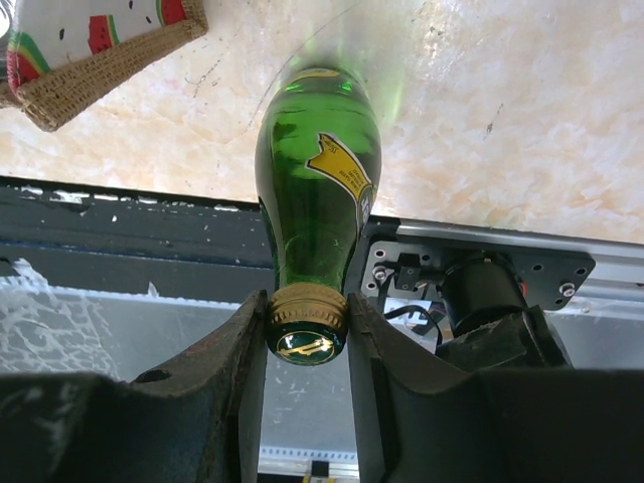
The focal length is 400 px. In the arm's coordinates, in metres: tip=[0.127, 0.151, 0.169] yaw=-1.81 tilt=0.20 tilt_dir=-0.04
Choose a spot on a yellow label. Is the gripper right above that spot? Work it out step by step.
Yellow label: at (336, 161)
Where the gripper would land: (312, 298)
Error right in the picture ≈ 0.008 m
Error up in the picture ≈ 0.033 m
Picture right, in the arm's axes = (cos(yaw), sin(yaw)) = (cos(-1.81), sin(-1.81)) = (-0.237, -0.972)
Picture up, in the arm's axes = (-sin(yaw), cos(yaw)) = (0.972, -0.237)
Move = error right × picture right + error up × picture up = 0.008 × (-0.237, -0.972) + 0.033 × (0.972, -0.237) = (0.030, -0.016) m
Goal = tip + move = (0.127, 0.151) + (0.030, -0.016) = (0.157, 0.135) m
Distance to move = √(0.030² + (-0.016)²) = 0.034 m
Lined up (within 0.02 m)? 0.034 ≥ 0.02, so no
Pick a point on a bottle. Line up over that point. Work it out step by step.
Bottle: at (318, 143)
Where the gripper would land: (312, 298)
Error right in the picture ≈ 0.000 m
Error up in the picture ≈ 0.038 m
Picture right, in the arm's axes = (cos(yaw), sin(yaw)) = (cos(-1.81), sin(-1.81)) = (-0.237, -0.972)
Picture up, in the arm's axes = (-sin(yaw), cos(yaw)) = (0.972, -0.237)
Move = error right × picture right + error up × picture up = 0.000 × (-0.237, -0.972) + 0.038 × (0.972, -0.237) = (0.037, -0.009) m
Goal = tip + move = (0.127, 0.151) + (0.037, -0.009) = (0.164, 0.142) m
Distance to move = √(0.037² + (-0.009)²) = 0.038 m
Already lined up (within 0.02 m)? 0.038 ≥ 0.02, so no
